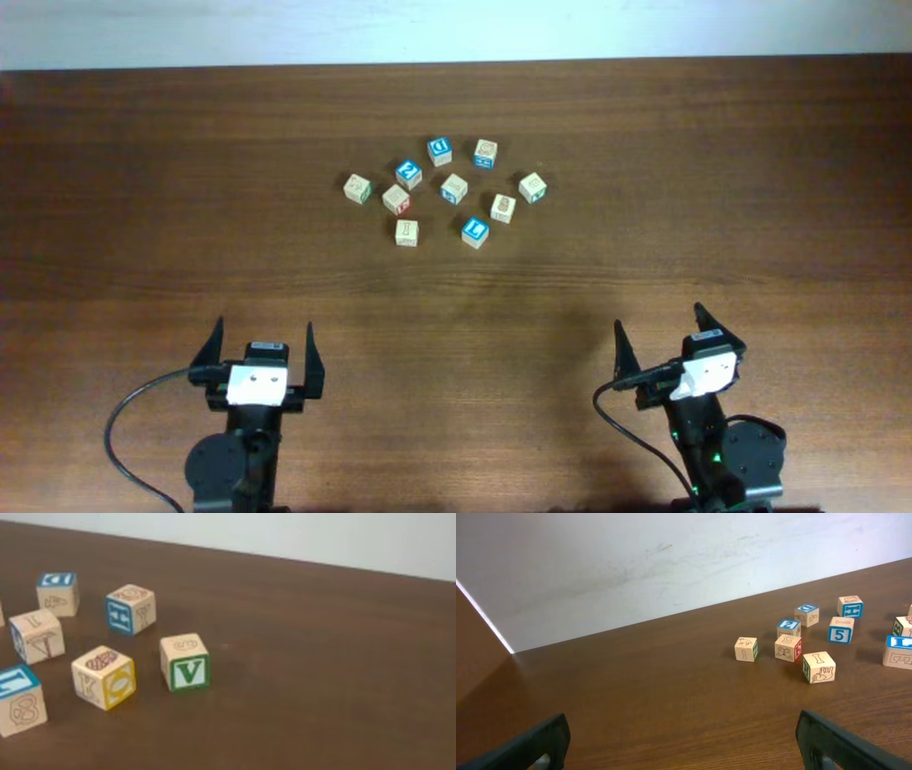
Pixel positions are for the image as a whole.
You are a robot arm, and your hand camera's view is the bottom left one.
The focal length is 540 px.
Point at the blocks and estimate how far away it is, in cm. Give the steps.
Location: (35, 635)
Edges: (31, 611), (43, 659)
Apparent size = sqrt((43 - 31)**2 + (659 - 611)**2) = 49 px
True size ~ 3.9 cm
Depth = focal length * true size / apparent size = 540 * 3.9 / 49 = 43.0 cm
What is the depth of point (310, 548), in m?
0.63
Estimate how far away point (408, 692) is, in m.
0.42
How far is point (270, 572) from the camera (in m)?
0.60
